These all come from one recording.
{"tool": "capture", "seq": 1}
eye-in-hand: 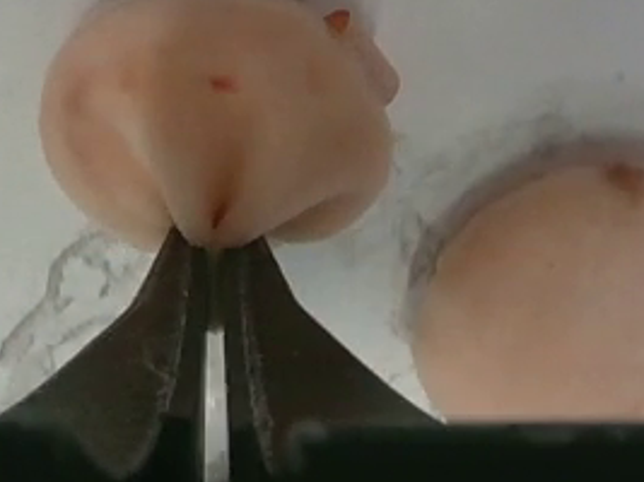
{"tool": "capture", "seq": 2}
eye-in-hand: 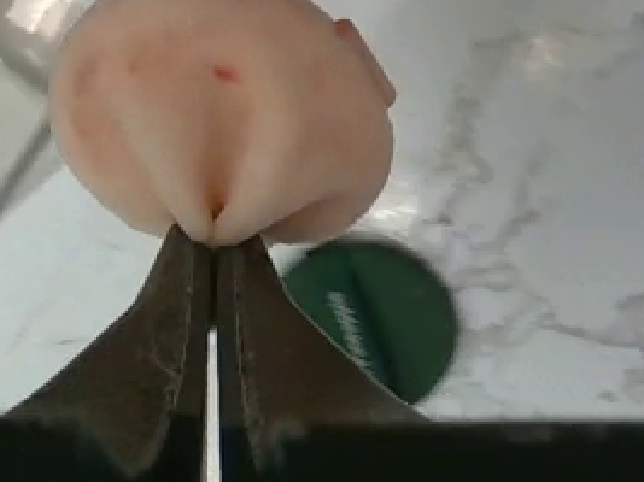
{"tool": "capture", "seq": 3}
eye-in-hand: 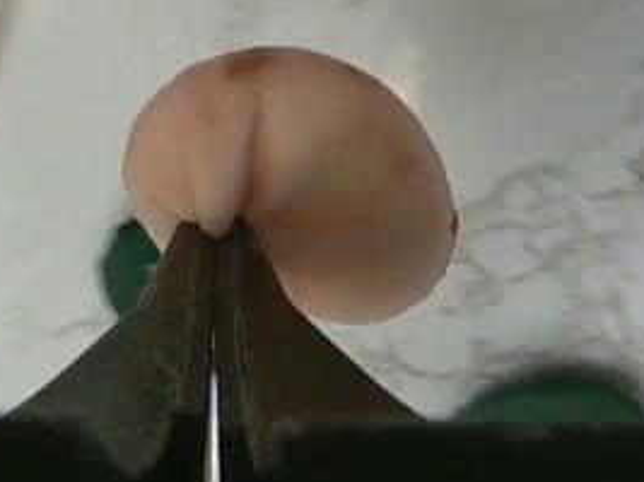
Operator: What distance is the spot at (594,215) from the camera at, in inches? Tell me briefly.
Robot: Close to 9.2 in.
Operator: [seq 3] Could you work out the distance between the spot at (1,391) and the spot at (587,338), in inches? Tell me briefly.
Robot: ~6.8 in
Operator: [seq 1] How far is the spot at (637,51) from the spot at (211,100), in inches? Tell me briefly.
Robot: About 2.7 in, straight-line.
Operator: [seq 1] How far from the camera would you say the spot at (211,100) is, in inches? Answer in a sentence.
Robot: That's 4.8 in.
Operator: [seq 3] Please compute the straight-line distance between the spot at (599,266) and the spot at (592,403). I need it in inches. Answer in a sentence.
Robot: It's about 1.5 in.
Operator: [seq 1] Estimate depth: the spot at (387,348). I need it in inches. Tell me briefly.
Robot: 6.8 in, roughly.
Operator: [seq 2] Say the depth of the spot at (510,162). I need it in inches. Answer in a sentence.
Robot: Its depth is about 9.6 in.
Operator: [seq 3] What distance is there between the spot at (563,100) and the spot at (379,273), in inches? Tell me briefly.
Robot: Around 3.6 in, point to point.
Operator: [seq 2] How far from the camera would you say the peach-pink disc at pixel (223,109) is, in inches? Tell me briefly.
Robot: Close to 5.0 in.
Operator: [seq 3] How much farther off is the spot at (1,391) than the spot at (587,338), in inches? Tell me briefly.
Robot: 1.6 in.
